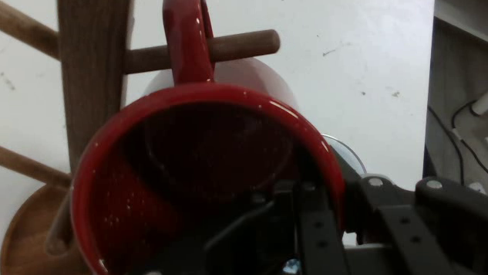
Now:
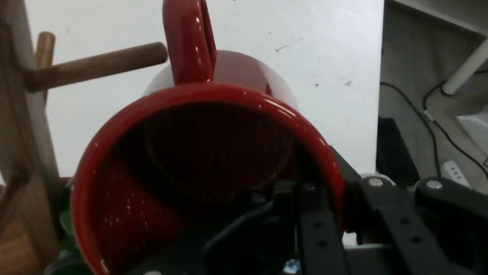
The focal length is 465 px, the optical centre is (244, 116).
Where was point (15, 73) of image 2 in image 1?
[121, 48]
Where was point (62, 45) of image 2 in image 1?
hidden
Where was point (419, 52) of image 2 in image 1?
[450, 69]
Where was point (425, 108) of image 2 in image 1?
[453, 126]
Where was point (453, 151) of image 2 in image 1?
[480, 172]
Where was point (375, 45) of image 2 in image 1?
[423, 57]
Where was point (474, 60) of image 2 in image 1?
out of view
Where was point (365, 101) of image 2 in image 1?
[413, 113]
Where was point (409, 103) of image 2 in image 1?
[438, 120]
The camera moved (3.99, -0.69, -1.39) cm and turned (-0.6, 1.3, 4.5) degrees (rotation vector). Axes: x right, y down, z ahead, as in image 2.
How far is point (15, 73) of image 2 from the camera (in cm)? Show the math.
Match in image 1: (121, 48)
Lens distortion: small
Without the rotation = (121, 48) rotated by (0.6, -1.3, -4.5) degrees = (104, 53)
Disparity in x = 104 - 15 = 89 px
Pixels from centre = 104 - 244 = -140 px
Depth = (focal length · move right - pixels from centre · move ahead) / disparity = (465 · 3.99 - (-140) · (-1.39)) / 89 = (1855.35 - 194.6) / 89 = 1660.75 / 89 = 18.7 cm
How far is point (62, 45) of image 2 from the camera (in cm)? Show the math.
Match in image 1: hidden, so can't triangulate
Depth by eye ≈ 53.9 cm
